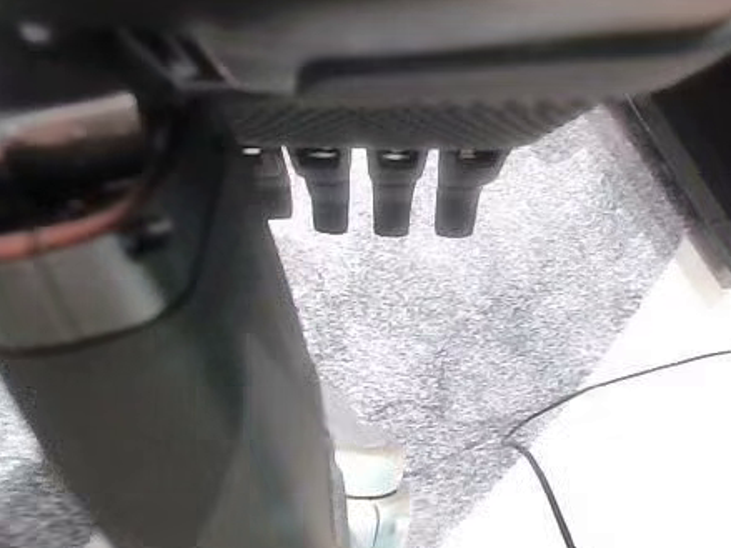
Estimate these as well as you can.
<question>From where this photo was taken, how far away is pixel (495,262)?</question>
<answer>654 mm</answer>
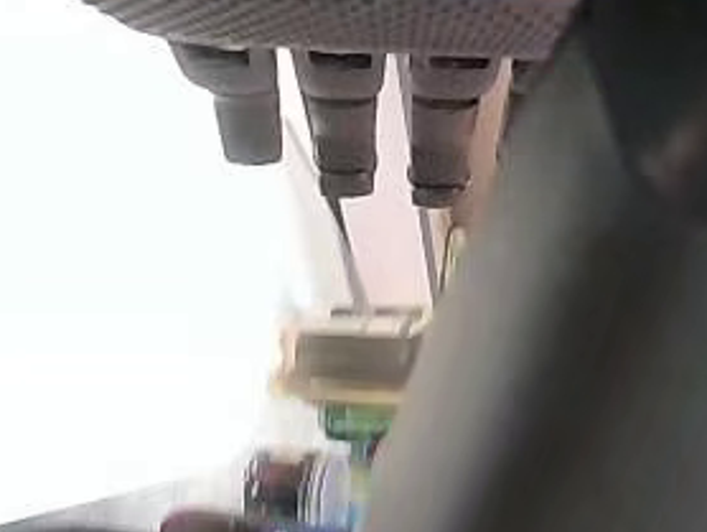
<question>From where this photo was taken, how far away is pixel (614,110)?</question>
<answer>61 mm</answer>
